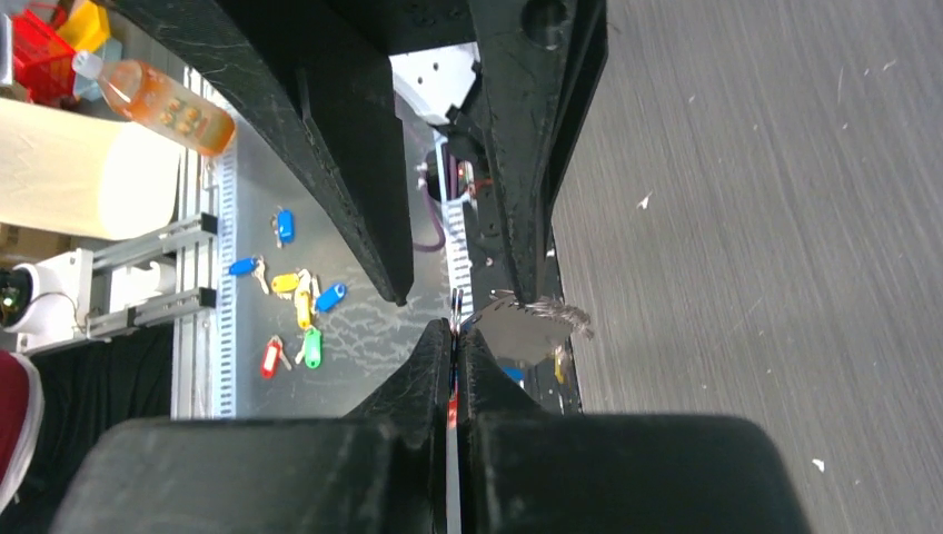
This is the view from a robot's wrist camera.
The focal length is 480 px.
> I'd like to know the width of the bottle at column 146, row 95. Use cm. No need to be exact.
8 cm
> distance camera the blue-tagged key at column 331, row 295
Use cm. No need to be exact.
62 cm
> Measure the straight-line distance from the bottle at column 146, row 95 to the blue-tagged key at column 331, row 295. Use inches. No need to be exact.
14 in
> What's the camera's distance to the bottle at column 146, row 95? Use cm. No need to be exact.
63 cm
